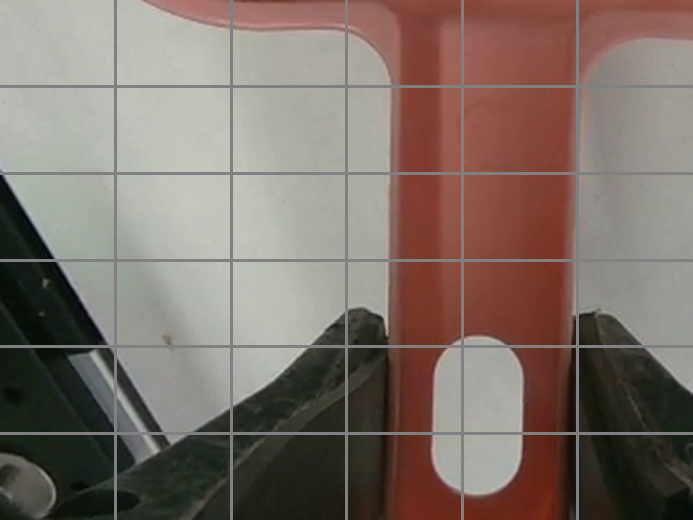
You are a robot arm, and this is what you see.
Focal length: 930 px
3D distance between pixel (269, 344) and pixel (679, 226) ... 12 cm.
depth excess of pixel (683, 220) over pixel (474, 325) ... 10 cm.
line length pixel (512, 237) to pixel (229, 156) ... 13 cm.
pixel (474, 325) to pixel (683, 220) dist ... 12 cm.
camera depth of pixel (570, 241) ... 12 cm.
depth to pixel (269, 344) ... 27 cm.
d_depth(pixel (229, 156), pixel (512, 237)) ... 11 cm.
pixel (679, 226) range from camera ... 22 cm.
